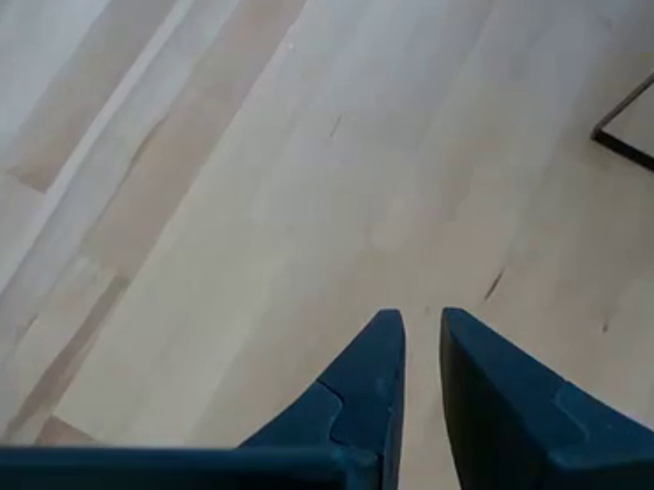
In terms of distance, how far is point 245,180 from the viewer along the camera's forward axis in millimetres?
444

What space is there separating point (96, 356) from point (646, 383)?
403 millimetres

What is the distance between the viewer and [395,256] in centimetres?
43.1

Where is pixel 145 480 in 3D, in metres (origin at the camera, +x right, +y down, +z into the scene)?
(-0.011, 0.015, 0.036)

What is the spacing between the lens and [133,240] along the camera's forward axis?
1.431ft

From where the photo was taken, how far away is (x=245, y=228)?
437 millimetres

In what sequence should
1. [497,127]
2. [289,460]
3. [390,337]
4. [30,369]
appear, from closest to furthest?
[289,460]
[390,337]
[30,369]
[497,127]

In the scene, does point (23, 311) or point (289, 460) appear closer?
point (289, 460)

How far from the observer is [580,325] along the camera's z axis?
418 millimetres

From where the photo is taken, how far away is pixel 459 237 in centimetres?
43.3

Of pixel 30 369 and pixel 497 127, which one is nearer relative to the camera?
pixel 30 369

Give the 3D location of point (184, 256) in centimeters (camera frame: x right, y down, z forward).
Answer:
(-10.6, 0.8, 43.3)

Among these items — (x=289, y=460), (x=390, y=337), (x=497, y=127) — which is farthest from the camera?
(x=497, y=127)

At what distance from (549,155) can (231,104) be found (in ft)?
0.841

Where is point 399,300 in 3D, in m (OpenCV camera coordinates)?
(0.054, 0.041, 0.424)

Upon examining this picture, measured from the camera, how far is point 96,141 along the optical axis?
45.2 centimetres

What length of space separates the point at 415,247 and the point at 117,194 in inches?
9.06

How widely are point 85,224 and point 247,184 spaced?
0.125 meters

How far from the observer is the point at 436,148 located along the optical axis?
447 millimetres

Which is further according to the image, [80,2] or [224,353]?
[80,2]

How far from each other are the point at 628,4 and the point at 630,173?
6.08 inches

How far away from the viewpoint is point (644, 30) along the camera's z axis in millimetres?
465

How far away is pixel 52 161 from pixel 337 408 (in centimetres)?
44.5
